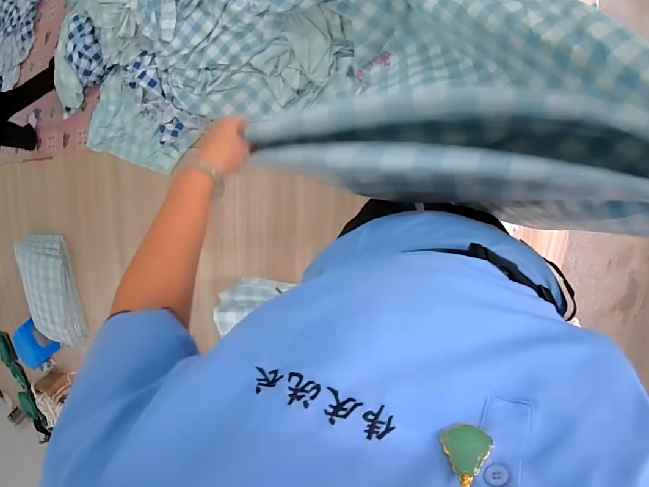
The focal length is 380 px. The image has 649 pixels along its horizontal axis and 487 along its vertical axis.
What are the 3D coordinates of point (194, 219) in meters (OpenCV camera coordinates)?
(-0.147, -0.026, 0.403)

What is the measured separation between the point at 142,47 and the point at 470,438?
1.538m

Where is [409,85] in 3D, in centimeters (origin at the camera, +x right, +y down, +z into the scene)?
(19.8, -39.4, 85.2)

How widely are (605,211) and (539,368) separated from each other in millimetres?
489

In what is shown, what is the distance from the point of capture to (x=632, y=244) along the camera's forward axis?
132.1cm

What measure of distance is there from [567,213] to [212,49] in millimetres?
1206

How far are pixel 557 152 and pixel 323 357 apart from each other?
1.563 ft

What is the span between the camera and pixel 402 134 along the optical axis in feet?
1.869

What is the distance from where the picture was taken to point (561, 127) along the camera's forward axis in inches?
16.32

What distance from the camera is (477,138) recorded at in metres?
0.535

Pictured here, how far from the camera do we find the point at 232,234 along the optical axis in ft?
4.849

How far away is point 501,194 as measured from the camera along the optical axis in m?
0.503

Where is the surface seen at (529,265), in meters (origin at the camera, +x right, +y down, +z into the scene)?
(0.212, 0.023, 0.348)

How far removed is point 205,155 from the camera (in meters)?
0.439

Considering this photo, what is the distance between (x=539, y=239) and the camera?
3.899 feet

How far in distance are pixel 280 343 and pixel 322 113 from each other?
0.311 m

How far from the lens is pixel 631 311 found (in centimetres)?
138.7

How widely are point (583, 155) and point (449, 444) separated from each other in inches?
18.37
